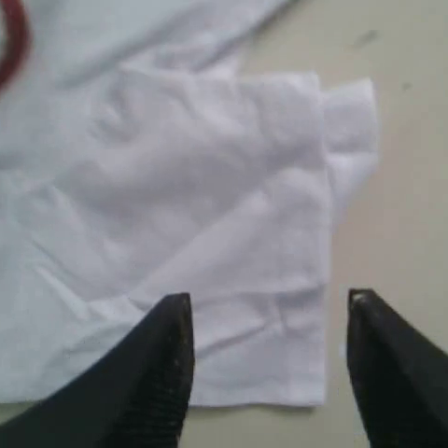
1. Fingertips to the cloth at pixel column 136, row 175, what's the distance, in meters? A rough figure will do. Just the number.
0.14
